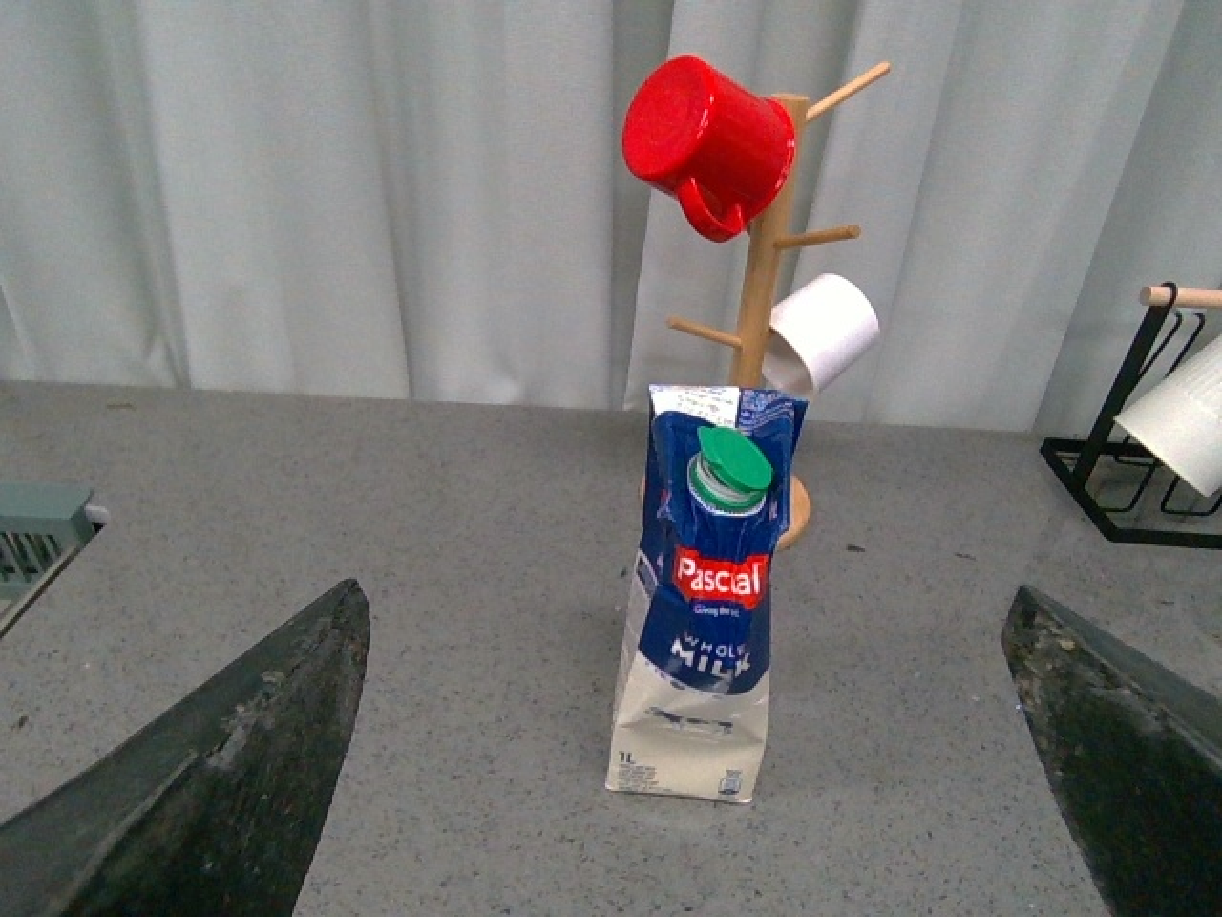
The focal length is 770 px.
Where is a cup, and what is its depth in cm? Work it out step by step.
Position in the image: (707, 142)
Edge pixels: (644, 83), (773, 197)
Span in the image = √((773 − 644)² + (197 − 83)²) = 172 px
Real span ≈ 9.2 cm
Distance from the camera = focal length × real span / span in the image = 770 × 9.2 / 172 = 41.2 cm
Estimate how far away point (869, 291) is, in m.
0.638
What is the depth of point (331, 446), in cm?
63.9
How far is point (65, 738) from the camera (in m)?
0.394
